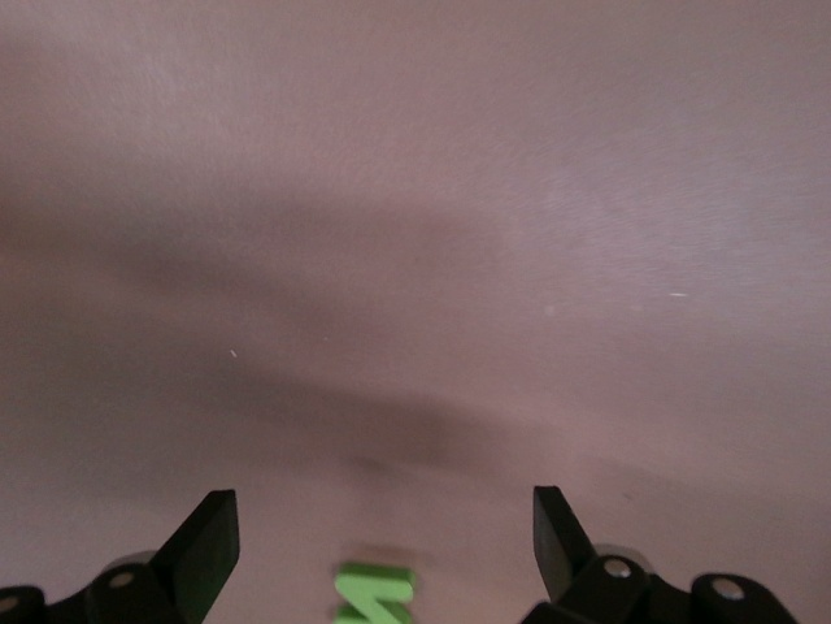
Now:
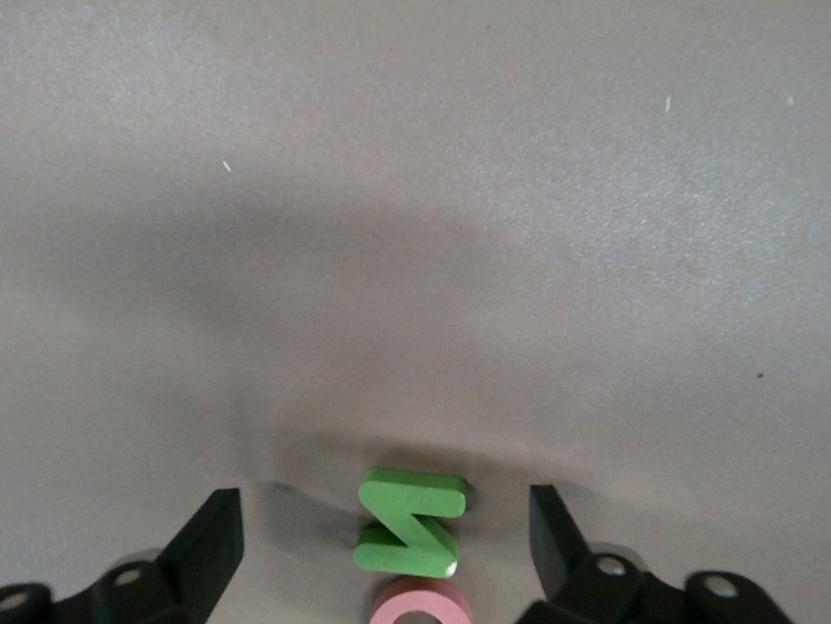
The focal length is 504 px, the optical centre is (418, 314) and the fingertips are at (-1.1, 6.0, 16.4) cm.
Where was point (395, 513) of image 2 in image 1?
[362, 596]
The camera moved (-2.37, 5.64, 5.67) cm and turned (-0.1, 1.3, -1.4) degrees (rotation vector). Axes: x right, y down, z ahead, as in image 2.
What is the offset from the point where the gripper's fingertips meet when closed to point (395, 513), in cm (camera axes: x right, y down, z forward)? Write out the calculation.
Match in image 1: (362, 596)
Lens distortion: small
Without the rotation = (362, 596) rotated by (0.1, -1.3, 1.4) degrees = (344, 594)
Shift in y = 594 - 513 = 81 px
Pixels from centre = 594 - 314 = 280 px
Depth = (focal length * move down - pixels from centre * move ahead) / shift = (504 * 5.64 - 280 * 5.67) / 81 = (2842.56 - 1587.6) / 81 = 1254.96 / 81 = 15.5 cm
Right of the camera = (x - centre x) * depth / focal length = (395 - 418) * 15.5 / 504 = -0.7 cm
Down from the camera = (y - centre y) * depth / focal length = (513 - 314) * 15.5 / 504 = 6.1 cm
From the fingertips = (right, down, depth) - fingertips = (-0.7, 6.1, 15.5) - (-1.1, 6.0, 16.4) = (0.4, 0.1, -0.9) cm
Between the fingers? yes
